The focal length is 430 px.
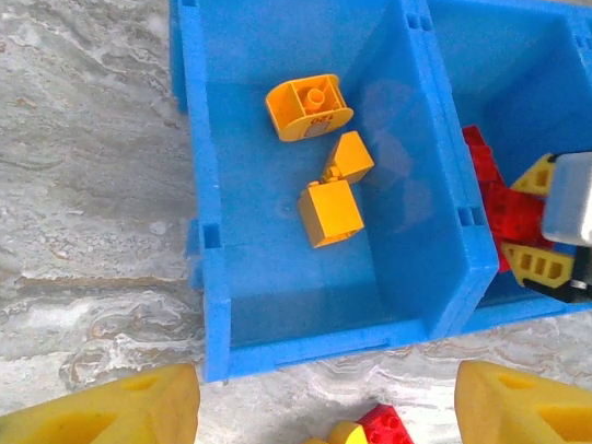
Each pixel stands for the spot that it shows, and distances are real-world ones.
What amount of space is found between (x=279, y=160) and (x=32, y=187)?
0.172 metres

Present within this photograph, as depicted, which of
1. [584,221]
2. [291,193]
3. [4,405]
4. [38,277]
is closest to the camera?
[584,221]

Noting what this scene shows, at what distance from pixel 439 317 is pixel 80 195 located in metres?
0.251

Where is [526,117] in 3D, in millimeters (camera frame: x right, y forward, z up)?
(208, 374, 94)

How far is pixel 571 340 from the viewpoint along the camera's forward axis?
372 millimetres

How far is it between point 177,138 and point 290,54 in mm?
107

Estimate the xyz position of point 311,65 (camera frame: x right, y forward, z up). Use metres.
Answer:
(0.013, 0.344, 0.126)

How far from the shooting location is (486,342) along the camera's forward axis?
0.348 m

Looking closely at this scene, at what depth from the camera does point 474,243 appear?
23.7cm

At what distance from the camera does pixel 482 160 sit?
34.2 centimetres

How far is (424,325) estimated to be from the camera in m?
0.277

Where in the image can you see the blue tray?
[325,328]

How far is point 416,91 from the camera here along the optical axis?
0.272 metres

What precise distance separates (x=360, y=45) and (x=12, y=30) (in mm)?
256

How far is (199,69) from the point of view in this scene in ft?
0.762

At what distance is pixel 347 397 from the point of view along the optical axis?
1.003 ft

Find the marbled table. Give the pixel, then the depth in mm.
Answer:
[64, 180], 300 mm

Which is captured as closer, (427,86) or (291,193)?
(427,86)

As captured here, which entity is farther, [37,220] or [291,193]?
[291,193]

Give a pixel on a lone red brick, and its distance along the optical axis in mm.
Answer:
[390, 437], 287 mm
